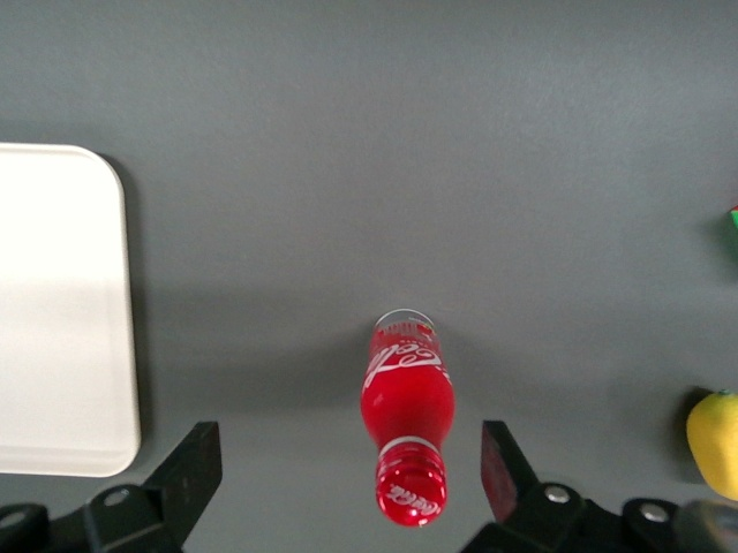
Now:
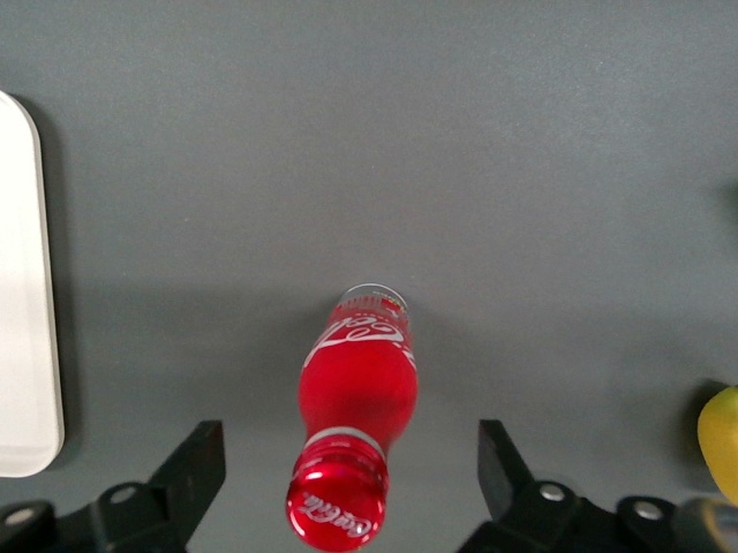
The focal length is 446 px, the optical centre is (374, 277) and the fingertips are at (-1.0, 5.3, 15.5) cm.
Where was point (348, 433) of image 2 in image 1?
[415, 441]
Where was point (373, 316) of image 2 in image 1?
[414, 342]
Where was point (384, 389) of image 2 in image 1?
[434, 406]
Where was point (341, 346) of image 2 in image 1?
[397, 371]
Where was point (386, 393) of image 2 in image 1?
[436, 408]
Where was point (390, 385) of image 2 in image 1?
[437, 401]
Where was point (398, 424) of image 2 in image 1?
[444, 431]
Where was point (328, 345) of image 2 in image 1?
[385, 369]
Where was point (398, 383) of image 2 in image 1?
[442, 399]
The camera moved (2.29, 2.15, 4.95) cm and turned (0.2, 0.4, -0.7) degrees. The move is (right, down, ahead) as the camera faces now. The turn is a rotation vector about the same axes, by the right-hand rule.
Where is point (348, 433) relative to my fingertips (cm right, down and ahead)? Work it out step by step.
Same point in image 1: (415, 441)
Lens distortion: small
Corrected for the turn = (415, 441) rotated by (-0.2, -0.4, 0.7) degrees = (410, 443)
Shift in x = 410 - 348 = 62 px
Pixels from centre = 410 - 374 = 36 px
Depth = (focal length × move right - pixels from centre × move ahead) / shift = (446 × 2.29 - 36 × 4.95) / 62 = (1021.34 - 178.2) / 62 = 843.14 / 62 = 13.6 cm
Right of the camera = (x - centre x) × depth / focal length = (348 - 374) × 13.6 / 446 = -0.8 cm
Down from the camera = (y - centre y) × depth / focal length = (433 - 277) × 13.6 / 446 = 4.8 cm
Offset = (right, down, depth) - fingertips = (-0.8, 4.8, 13.6) - (-1.0, 5.3, 15.5) = (0.2, -0.5, -1.9) cm
Between the fingers? yes
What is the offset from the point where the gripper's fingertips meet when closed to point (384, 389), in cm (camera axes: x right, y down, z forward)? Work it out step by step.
Same point in image 1: (434, 406)
Lens distortion: small
Corrected for the turn = (434, 406) rotated by (-0.2, -0.4, 0.7) degrees = (429, 408)
Shift in x = 429 - 384 = 45 px
Pixels from centre = 429 - 374 = 55 px
Depth = (focal length × move right - pixels from centre × move ahead) / shift = (446 × 2.29 - 55 × 4.95) / 45 = (1021.34 - 272.25) / 45 = 749.09 / 45 = 16.6 cm
Right of the camera = (x - centre x) × depth / focal length = (384 - 374) × 16.6 / 446 = 0.4 cm
Down from the camera = (y - centre y) × depth / focal length = (389 - 277) × 16.6 / 446 = 4.2 cm
Offset = (right, down, depth) - fingertips = (0.4, 4.2, 16.6) - (-1.0, 5.3, 15.5) = (1.4, -1.1, 1.1) cm
Between the fingers? maybe
